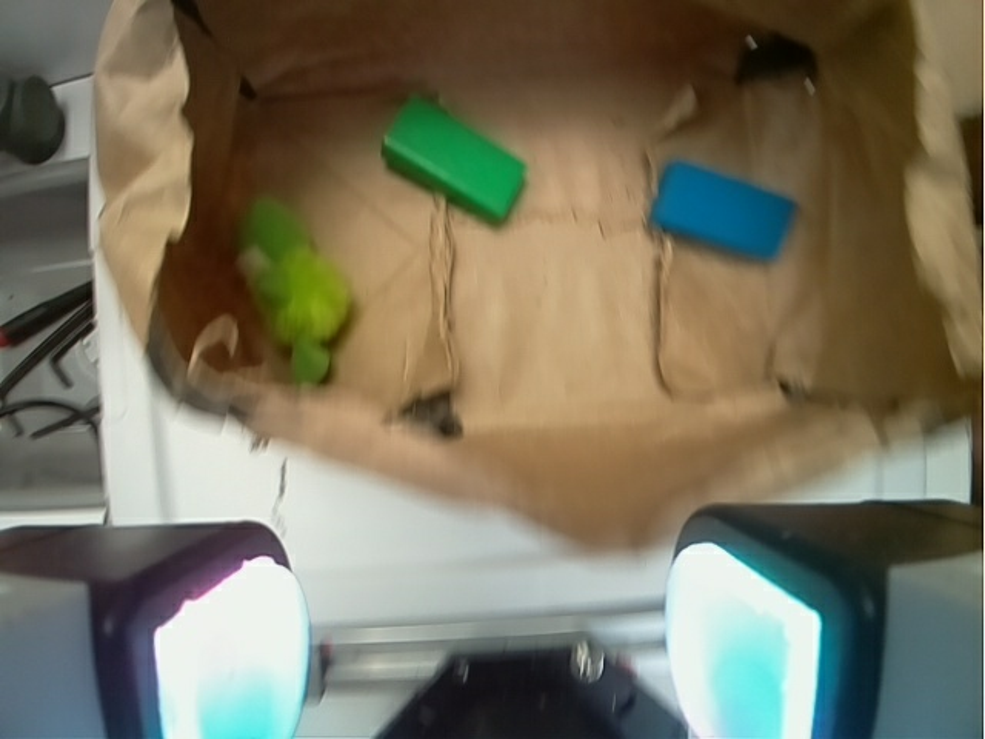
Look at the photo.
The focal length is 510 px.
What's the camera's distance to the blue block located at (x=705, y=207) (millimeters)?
235 mm or so.
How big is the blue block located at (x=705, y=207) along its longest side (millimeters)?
Somewhere around 65 mm.
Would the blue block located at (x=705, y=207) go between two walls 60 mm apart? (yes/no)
Yes.
